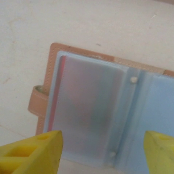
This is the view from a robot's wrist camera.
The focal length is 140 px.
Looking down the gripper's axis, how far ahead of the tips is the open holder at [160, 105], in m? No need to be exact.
0.03 m ahead.
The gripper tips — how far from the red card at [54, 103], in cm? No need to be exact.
Roughly 6 cm.
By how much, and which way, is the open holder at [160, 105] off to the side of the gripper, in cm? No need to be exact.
Maybe 5 cm to the right.
